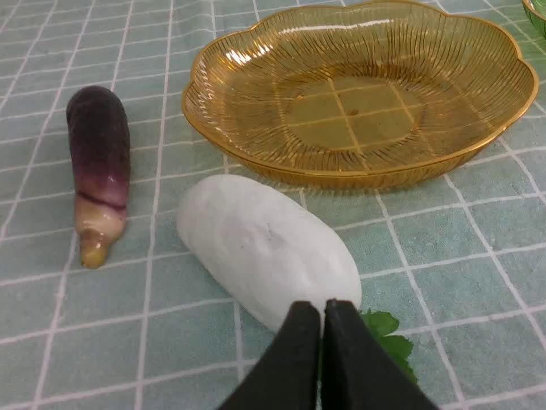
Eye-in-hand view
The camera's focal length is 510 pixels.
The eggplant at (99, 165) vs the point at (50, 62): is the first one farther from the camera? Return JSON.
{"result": false}
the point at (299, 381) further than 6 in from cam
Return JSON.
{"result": false}
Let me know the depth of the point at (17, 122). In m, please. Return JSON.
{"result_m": 0.442}
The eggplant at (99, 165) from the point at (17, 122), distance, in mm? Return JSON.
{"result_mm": 158}
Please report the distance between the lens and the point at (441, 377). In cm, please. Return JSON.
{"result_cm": 22.8}
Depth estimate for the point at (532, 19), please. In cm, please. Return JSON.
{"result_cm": 43.4}
